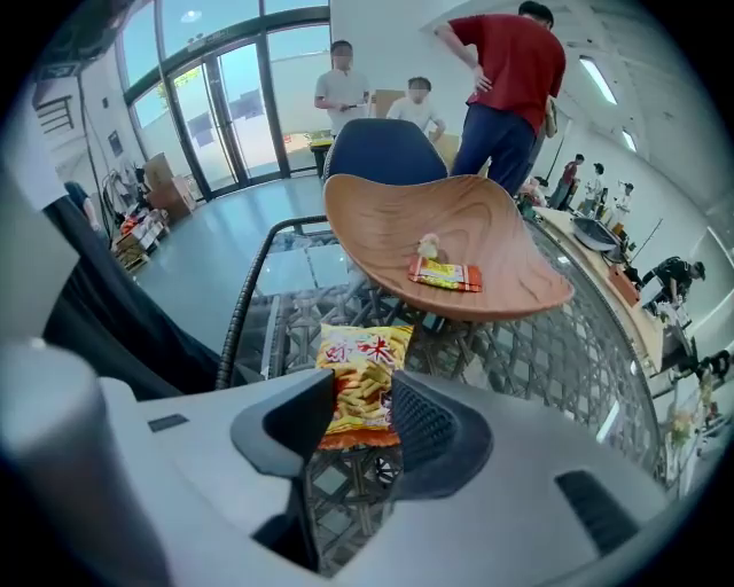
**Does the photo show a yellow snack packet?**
Yes.

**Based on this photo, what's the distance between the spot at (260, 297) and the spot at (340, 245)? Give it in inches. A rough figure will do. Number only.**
5

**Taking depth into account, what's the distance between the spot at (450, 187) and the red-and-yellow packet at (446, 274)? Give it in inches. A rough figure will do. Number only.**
6

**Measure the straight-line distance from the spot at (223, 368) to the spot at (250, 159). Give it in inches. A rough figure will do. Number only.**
145

